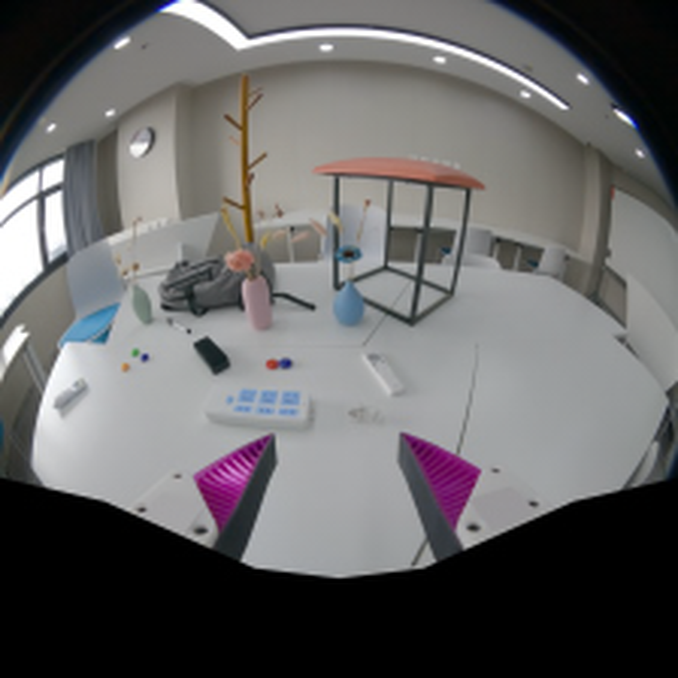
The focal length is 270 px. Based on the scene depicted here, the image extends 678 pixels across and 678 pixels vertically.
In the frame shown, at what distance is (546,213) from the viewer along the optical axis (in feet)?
8.03

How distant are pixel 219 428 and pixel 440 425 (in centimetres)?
44.1

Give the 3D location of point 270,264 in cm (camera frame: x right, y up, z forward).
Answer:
(-27.3, 29.1, 100.5)

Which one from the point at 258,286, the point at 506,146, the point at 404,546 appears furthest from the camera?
the point at 506,146

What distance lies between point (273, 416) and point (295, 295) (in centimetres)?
57.4

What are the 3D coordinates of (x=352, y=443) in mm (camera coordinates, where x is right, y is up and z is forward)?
(24, -192, 456)

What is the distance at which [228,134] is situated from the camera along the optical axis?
2.15 meters

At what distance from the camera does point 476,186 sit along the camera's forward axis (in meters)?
0.65

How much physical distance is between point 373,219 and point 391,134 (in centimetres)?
146.5

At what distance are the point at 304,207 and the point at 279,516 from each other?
9.718ft

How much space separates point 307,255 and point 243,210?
74.00 inches

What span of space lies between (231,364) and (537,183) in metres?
3.91

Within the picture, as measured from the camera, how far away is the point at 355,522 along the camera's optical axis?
0.33 metres

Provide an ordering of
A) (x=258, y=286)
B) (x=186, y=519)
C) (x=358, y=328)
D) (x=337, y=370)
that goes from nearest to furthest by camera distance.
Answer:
1. (x=186, y=519)
2. (x=337, y=370)
3. (x=258, y=286)
4. (x=358, y=328)

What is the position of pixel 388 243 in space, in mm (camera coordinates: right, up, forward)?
(217, 414, 1100)

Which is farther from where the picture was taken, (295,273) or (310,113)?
(310,113)

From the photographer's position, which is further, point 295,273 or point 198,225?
point 198,225

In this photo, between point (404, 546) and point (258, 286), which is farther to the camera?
point (258, 286)

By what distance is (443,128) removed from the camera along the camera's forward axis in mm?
2049

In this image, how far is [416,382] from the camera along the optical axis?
0.58 metres

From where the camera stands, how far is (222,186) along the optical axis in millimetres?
2533

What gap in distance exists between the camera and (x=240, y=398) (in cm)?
50.2

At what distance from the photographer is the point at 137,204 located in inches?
83.27
